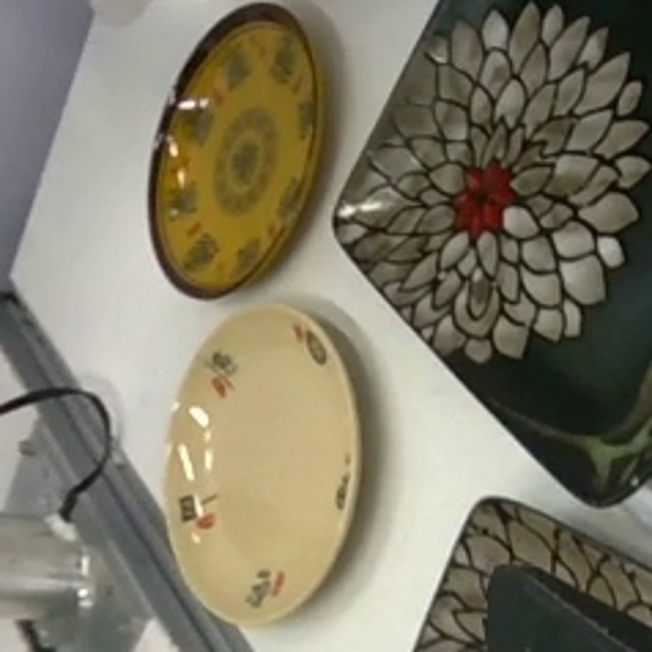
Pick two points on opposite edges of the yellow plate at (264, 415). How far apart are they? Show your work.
Real size ≈ 14.8 cm
Edge pixels: (262, 305), (262, 623)
Size in pixels = 623 - 305 = 318 px
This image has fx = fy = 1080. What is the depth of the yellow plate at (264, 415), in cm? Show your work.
Depth = focal length × real size / size in pixels = 1080 × 14.8 / 318 = 50.3 cm
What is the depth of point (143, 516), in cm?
60.9
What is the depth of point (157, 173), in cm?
60.8
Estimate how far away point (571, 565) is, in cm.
34.5
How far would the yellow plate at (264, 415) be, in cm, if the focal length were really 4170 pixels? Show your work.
Depth = focal length × real size / size in pixels = 4170 × 14.8 / 318 = 194.1 cm
